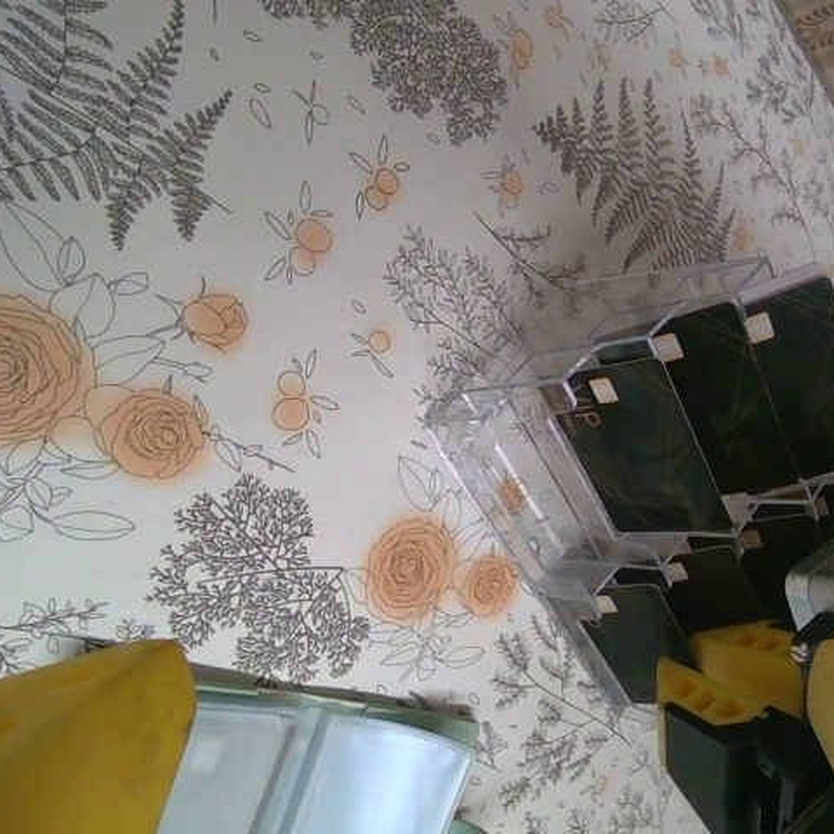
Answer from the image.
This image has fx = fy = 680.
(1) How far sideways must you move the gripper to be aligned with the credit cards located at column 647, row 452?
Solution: Right: 0.053 meters.
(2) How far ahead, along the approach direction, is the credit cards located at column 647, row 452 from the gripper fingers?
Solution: Around 0.178 meters.
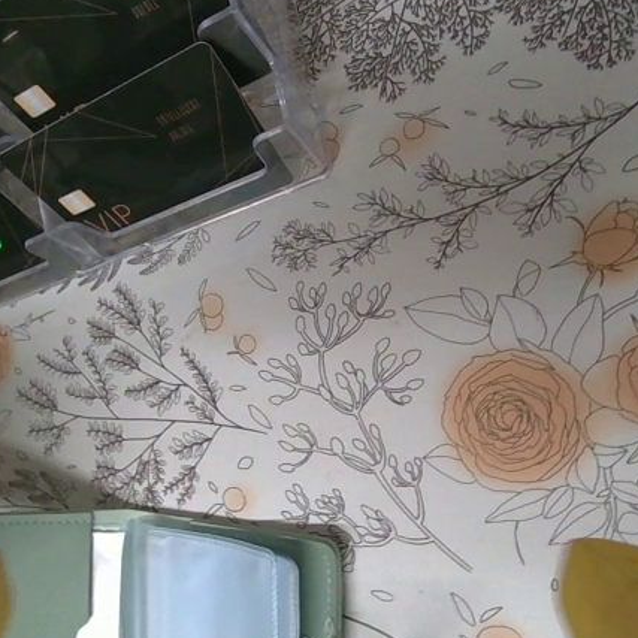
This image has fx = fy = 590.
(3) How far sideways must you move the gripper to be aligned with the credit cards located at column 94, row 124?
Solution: Left: 0.056 meters.
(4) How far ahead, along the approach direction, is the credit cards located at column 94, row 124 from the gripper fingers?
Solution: Around 0.121 meters.
